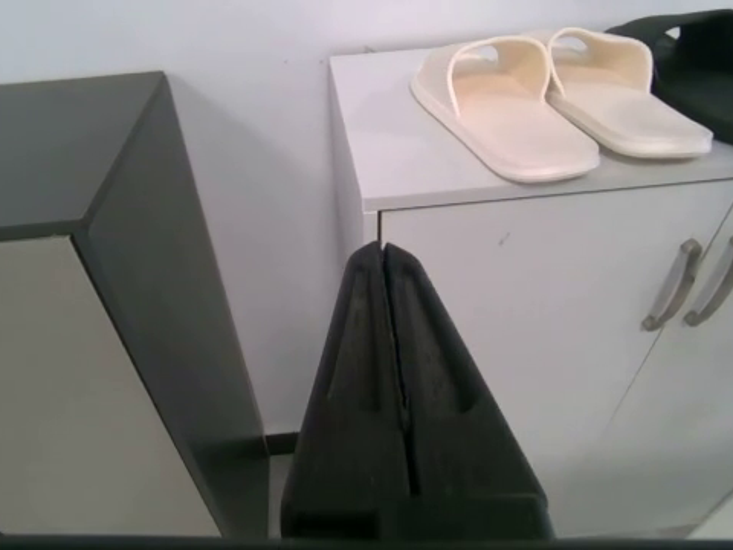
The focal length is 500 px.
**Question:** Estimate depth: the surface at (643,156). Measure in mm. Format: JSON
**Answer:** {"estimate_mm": 300}

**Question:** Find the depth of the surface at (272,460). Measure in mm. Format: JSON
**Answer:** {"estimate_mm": 897}

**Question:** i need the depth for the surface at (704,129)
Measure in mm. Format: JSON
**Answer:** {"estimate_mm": 308}

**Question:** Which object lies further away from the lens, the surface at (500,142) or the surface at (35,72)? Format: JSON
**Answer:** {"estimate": "surface at (35,72)"}

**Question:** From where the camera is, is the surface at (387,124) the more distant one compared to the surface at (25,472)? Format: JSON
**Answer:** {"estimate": false}

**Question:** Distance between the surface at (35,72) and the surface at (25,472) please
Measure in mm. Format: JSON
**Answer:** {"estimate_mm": 362}

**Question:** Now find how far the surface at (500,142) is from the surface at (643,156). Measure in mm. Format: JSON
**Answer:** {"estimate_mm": 84}

